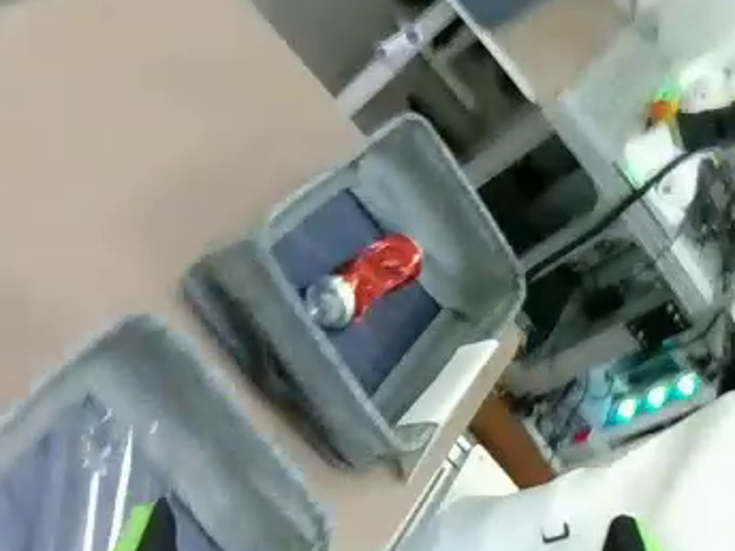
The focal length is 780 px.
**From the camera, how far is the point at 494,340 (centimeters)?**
71.8

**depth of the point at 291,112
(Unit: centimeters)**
81.3

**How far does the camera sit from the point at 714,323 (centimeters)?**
197.1

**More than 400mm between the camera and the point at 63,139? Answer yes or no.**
yes

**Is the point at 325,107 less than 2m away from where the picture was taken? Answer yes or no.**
yes

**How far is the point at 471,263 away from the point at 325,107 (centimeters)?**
23.8

